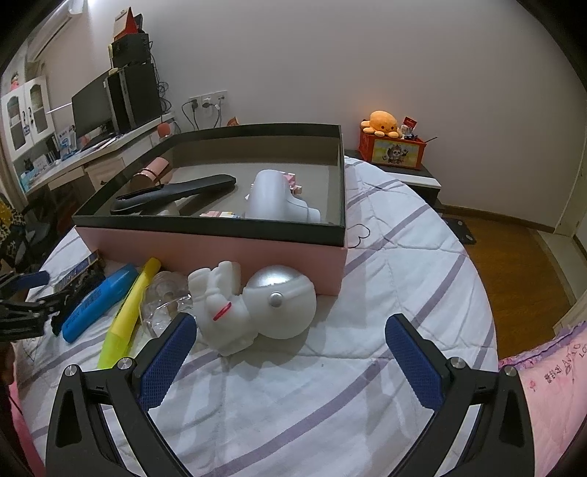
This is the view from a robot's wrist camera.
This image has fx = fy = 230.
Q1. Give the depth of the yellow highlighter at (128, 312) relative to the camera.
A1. 12.6 cm, roughly.

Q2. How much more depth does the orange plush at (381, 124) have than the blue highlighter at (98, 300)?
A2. Close to 74.3 cm.

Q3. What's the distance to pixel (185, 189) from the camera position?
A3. Around 21.2 cm.

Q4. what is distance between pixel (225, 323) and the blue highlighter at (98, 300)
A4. They're about 13.2 cm apart.

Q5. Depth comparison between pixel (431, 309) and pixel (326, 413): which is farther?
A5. Pixel (431, 309) is deeper.

